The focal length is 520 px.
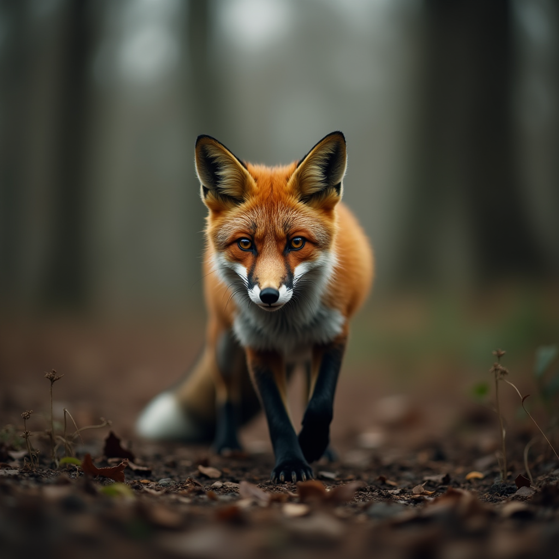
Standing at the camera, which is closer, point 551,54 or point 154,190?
point 551,54

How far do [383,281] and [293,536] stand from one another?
33.3 feet

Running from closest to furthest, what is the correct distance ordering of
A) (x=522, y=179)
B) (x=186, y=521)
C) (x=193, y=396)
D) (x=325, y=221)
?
(x=186, y=521), (x=325, y=221), (x=193, y=396), (x=522, y=179)

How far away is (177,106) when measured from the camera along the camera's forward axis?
11219mm

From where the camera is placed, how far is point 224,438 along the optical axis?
4.16 m

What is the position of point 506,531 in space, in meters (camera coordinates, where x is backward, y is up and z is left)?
(-1.63, -0.78, -0.71)

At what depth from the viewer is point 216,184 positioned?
3297 mm

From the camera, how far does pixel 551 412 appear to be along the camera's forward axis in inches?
128

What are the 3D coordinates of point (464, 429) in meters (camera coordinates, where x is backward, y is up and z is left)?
(-4.86, -1.39, -1.71)

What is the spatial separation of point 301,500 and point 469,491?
3.10 feet

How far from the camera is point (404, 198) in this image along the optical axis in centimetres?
835

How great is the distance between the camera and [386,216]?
10.9m

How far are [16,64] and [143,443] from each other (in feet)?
27.4

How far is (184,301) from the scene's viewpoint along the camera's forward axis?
13.1m

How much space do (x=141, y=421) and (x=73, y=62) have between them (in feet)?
23.4

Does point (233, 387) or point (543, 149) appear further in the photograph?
point (543, 149)

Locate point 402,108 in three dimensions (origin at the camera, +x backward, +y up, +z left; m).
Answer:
(-10.12, 3.31, -2.37)

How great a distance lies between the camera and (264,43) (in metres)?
15.8

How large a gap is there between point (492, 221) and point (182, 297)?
8.19 m

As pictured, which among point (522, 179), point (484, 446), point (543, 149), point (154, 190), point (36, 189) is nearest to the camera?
point (484, 446)

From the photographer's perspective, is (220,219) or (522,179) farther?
(522,179)

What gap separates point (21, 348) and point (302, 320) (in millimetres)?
6885

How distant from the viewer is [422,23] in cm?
789
